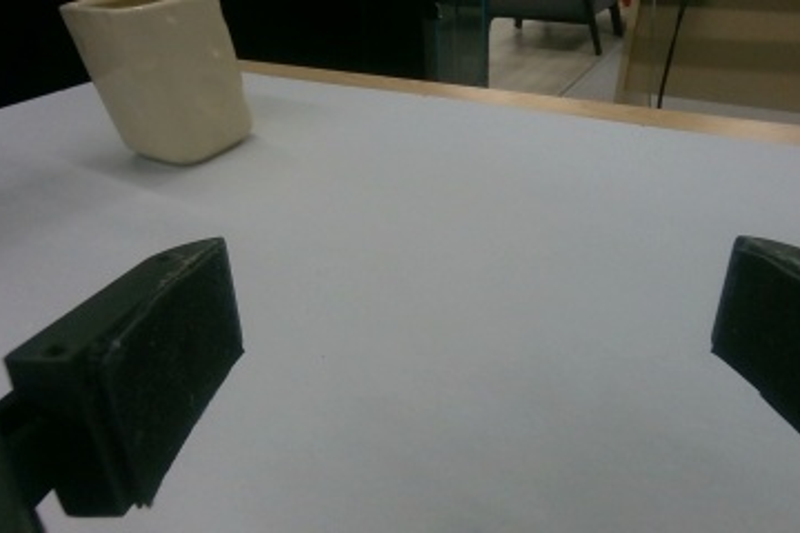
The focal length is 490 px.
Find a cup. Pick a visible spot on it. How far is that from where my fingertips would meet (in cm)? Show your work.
Where the fingertips would meet: at (479, 294), depth ~ 11.2 cm
Cup: at (152, 43), depth ~ 31.0 cm
Ahead = object depth - fingertip depth = 31.0 - 11.2 = 19.8 cm
Right of the fingertips ~ -19.6 cm
Down from the fingertips ~ -15.1 cm
Straight-line distance = sqrt(ahead**2 + right**2 + down**2) = sqrt(19.8**2 + (-19.6)**2 + (-15.1)**2) = 31.7 cm
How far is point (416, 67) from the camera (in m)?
1.60
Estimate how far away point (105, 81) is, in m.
0.34
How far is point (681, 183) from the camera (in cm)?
31.0
